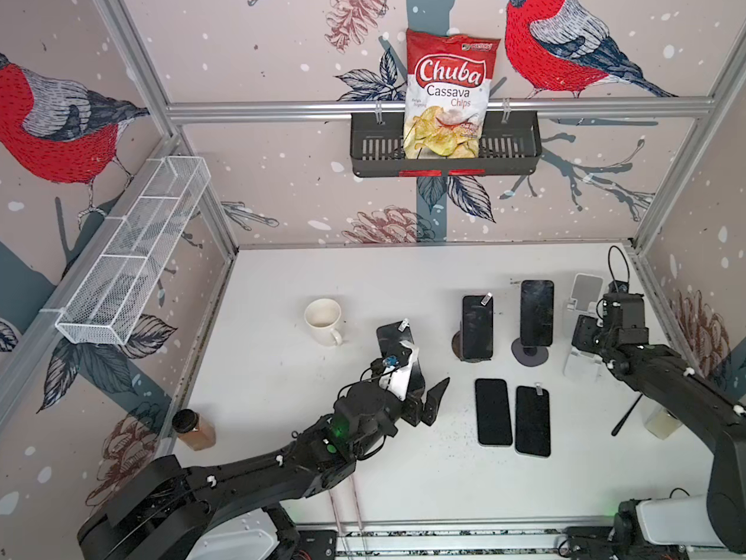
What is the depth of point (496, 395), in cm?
93.7
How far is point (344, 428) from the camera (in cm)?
60.3
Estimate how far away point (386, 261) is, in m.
1.248
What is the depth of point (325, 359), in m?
1.004
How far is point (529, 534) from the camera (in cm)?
77.7
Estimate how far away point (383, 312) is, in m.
1.078
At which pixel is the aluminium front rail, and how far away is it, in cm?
(537, 555), 75.6 cm
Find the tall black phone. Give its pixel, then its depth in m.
(537, 320), 0.943 m
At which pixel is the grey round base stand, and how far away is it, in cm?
(531, 355), 100.4 cm
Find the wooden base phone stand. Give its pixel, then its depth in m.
(455, 341), 1.021 m
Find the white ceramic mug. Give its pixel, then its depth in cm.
(323, 315), 100.2 cm
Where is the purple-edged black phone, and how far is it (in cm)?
(477, 319), 95.7 cm
